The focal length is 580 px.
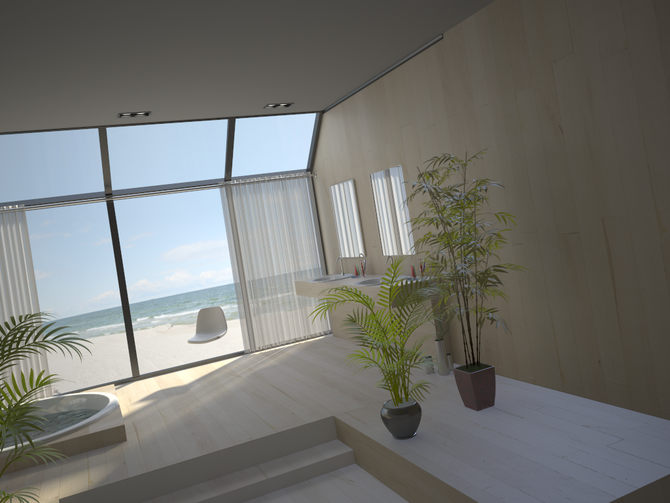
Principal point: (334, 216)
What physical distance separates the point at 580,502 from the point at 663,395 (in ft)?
3.55

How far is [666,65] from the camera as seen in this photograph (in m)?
2.99

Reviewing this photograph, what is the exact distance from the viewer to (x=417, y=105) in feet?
16.8

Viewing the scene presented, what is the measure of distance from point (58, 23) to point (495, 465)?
11.2 feet

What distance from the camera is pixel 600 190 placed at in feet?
11.4

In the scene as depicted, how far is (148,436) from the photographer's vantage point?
443 centimetres

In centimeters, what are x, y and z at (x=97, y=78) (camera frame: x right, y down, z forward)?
(-180, -105, 439)

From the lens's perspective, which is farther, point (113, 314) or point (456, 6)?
point (113, 314)

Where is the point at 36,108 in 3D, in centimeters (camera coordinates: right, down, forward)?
(-254, -92, 494)

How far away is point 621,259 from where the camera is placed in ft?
11.2

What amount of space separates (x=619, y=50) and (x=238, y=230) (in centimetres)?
483

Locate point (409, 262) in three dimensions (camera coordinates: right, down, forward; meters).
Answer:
(0.72, 0.44, 5.61)

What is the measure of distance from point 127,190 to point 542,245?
468cm

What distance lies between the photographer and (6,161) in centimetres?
1505

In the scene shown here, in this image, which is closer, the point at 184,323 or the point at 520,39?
the point at 520,39

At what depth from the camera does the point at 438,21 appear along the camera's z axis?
170 inches

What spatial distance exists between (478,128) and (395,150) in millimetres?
1265

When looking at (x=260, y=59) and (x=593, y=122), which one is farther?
(x=260, y=59)

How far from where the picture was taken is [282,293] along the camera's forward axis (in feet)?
23.4

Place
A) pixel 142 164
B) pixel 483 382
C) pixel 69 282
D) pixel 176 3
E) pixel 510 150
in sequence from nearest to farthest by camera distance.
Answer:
pixel 176 3 < pixel 483 382 < pixel 510 150 < pixel 69 282 < pixel 142 164

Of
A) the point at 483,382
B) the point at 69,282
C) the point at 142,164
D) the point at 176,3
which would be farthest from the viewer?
the point at 142,164

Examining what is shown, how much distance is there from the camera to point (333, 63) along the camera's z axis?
5.01 meters

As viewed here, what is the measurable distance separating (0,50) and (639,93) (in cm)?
375
